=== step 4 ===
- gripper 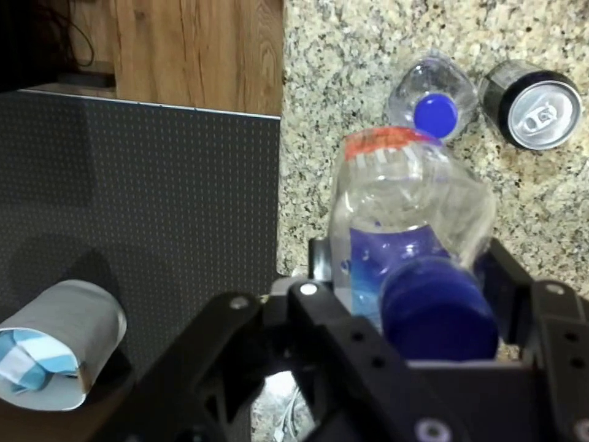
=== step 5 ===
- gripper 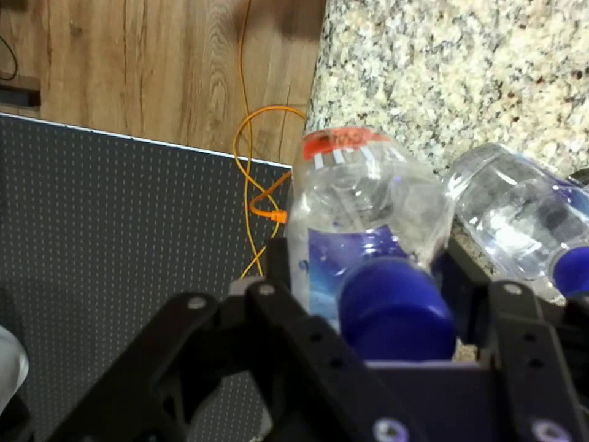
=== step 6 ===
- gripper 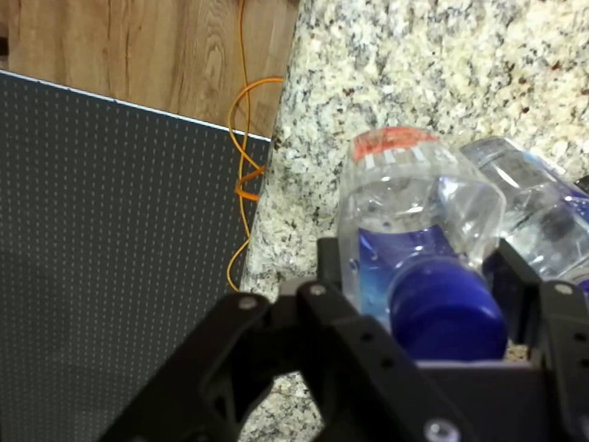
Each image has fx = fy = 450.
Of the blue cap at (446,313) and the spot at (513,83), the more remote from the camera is the spot at (513,83).
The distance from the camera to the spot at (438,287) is 12.2 cm.
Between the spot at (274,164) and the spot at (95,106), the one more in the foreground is the spot at (274,164).
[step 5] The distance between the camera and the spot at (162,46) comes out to 117.2 cm.
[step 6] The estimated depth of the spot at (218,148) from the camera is 121.7 cm.
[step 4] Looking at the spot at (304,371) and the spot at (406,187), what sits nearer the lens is the spot at (304,371).
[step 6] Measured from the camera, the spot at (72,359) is 156.5 cm away.
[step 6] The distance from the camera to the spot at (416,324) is 12.0 cm.
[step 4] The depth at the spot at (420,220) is 16.1 cm.
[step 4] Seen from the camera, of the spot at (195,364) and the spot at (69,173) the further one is the spot at (69,173).
